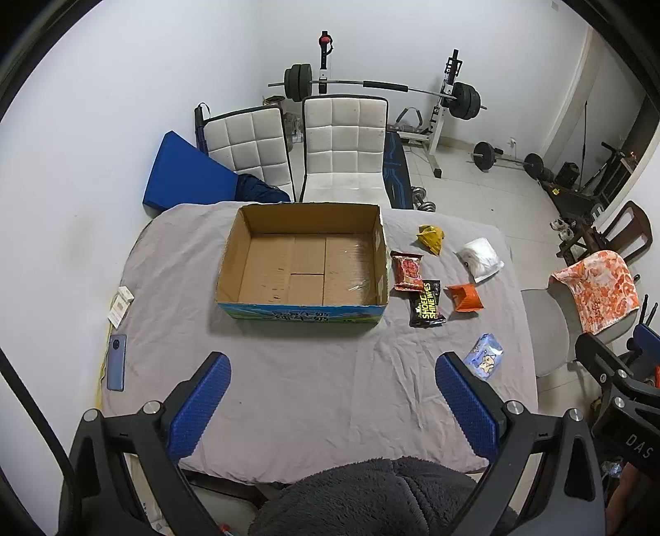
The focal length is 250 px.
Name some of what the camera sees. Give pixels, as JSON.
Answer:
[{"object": "phone", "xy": [116, 362]}]

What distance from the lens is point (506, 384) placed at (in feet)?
1.45

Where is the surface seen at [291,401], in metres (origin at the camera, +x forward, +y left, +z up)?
(0.445, 0.077, -0.236)

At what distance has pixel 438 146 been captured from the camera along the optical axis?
83.64 inches

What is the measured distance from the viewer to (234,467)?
1.204ft

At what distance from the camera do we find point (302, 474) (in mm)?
370

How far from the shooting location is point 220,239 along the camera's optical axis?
24.77 inches

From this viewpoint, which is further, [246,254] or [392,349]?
[246,254]

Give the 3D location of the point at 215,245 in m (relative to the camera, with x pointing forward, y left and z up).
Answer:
(0.620, 0.309, 0.090)

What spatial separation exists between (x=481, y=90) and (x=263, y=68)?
188.6 centimetres

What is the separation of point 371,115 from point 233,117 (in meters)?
0.61

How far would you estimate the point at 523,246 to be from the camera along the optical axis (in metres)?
1.53

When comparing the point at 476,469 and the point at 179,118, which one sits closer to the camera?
the point at 476,469

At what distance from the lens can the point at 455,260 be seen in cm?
60.8

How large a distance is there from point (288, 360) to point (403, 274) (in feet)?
1.03

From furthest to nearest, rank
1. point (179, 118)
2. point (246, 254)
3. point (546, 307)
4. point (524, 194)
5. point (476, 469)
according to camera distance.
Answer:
point (524, 194), point (546, 307), point (179, 118), point (246, 254), point (476, 469)

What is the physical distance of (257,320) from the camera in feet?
1.72

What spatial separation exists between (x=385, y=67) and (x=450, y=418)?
7.497 feet
